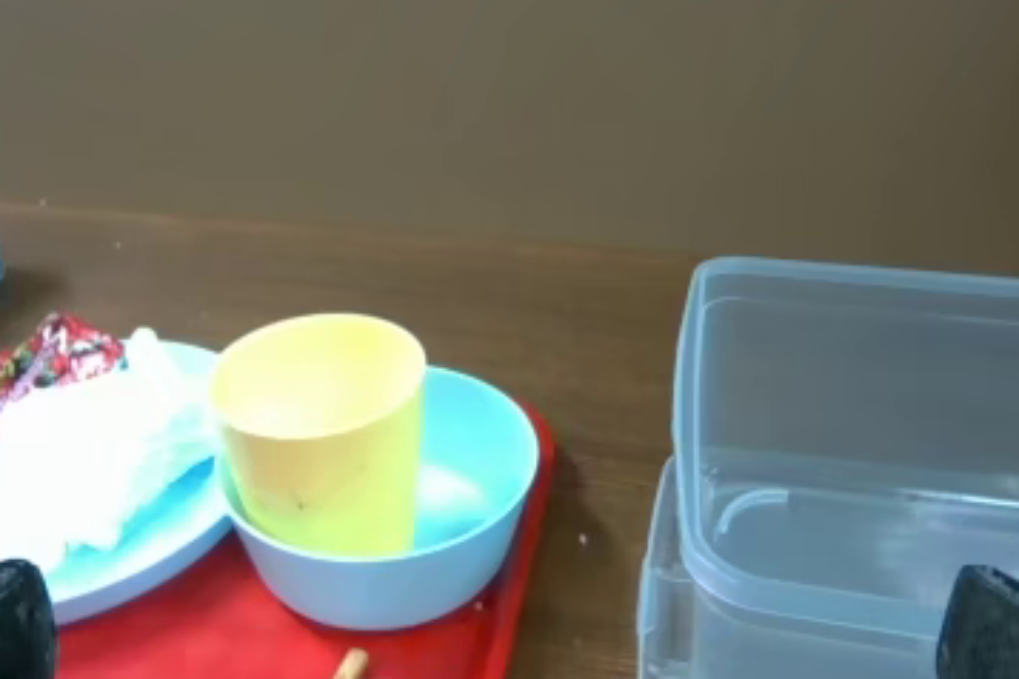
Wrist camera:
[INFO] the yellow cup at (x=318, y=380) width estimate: 6 cm
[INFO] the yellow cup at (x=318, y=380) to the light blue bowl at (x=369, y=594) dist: 8 cm
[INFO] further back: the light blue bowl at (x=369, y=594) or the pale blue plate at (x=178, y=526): the pale blue plate
